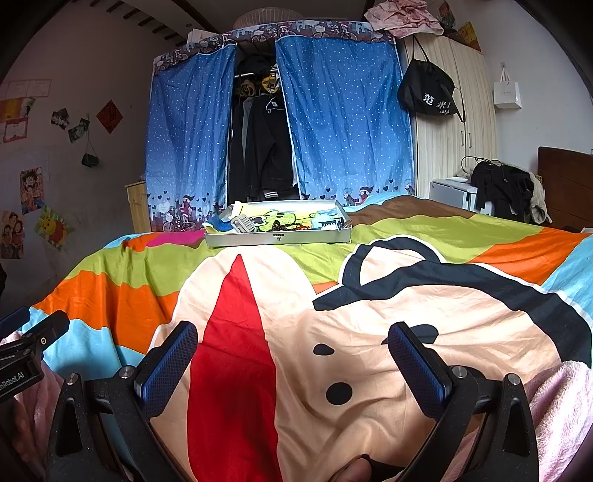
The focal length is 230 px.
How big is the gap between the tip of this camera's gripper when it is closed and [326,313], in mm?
273

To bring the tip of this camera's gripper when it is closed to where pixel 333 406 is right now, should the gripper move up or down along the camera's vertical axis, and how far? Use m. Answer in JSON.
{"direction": "down", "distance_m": 0.123}

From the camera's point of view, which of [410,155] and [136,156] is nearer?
[410,155]

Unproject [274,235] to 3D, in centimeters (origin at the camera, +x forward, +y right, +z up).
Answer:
(50.8, -4.1, 5.1)

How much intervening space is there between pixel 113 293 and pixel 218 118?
1.073 m

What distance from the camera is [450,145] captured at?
99.6cm

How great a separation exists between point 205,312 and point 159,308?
0.330ft

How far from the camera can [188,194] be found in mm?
1251

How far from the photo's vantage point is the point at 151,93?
1.017 meters

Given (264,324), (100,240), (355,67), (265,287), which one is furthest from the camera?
(100,240)

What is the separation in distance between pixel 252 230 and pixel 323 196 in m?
0.753

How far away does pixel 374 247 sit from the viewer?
18.93 inches

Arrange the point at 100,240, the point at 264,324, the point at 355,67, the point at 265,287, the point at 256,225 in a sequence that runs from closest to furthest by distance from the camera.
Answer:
the point at 264,324 → the point at 265,287 → the point at 256,225 → the point at 355,67 → the point at 100,240

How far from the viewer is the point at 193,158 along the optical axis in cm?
116.6

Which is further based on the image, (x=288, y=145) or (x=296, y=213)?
(x=288, y=145)

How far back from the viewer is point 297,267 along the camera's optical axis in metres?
0.459

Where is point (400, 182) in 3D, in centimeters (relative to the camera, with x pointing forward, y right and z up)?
(107.3, 57.3, 40.1)

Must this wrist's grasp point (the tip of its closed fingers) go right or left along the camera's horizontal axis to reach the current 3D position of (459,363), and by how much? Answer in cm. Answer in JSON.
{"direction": "right", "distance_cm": 21.0}

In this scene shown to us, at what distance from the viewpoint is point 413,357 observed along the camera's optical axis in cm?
7.8

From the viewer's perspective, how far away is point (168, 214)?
132.2cm

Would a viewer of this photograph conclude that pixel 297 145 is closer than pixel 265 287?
No

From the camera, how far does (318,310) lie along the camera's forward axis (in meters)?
0.399

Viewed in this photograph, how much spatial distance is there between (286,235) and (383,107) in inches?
39.17

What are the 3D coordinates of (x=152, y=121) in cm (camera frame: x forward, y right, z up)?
(108.8, -92.4, 90.1)

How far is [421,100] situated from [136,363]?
4.661 feet

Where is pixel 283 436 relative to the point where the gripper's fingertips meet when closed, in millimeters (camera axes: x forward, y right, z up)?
(50, -11, -144)

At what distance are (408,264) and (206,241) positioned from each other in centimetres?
46.3
